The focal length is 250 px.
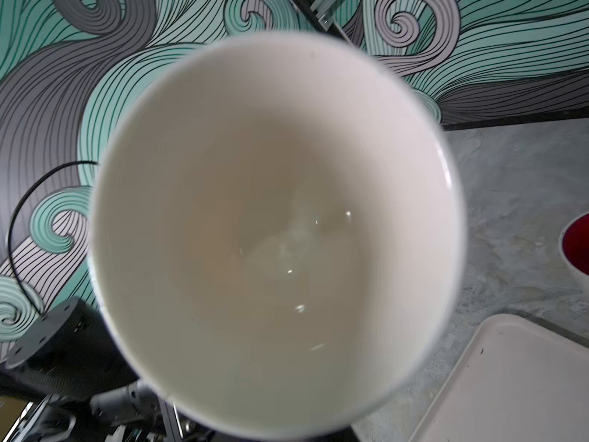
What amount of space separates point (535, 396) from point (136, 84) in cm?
77.9

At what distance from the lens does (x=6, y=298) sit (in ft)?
1.624

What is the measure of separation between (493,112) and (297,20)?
0.482 m

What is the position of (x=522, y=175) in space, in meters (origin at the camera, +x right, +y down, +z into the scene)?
(0.379, -0.071, 0.429)

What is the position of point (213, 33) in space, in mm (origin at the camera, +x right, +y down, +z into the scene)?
(-180, -388, 537)

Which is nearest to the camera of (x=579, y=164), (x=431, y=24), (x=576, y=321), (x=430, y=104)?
(x=576, y=321)

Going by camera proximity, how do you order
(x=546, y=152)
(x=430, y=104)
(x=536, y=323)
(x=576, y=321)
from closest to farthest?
(x=576, y=321)
(x=536, y=323)
(x=546, y=152)
(x=430, y=104)

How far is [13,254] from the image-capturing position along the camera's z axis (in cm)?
48.5

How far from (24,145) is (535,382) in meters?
0.868

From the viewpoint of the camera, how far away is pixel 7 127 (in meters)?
0.442

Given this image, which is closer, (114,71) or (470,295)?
(470,295)

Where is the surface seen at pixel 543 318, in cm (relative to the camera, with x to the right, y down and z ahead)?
(30.6, 11.2, 32.1)

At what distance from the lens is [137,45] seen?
49.0cm

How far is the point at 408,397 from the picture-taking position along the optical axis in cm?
37.9

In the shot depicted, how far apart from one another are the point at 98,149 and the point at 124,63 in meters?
0.174

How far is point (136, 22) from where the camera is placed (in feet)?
1.580

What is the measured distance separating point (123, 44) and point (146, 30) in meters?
0.054

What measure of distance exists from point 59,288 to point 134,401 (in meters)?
0.496

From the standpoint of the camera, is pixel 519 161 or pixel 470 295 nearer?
pixel 470 295

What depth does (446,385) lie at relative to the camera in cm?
34.6

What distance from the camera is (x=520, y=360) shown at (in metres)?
0.313

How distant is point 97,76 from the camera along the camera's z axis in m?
0.476

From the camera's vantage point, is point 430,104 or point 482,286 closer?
point 482,286
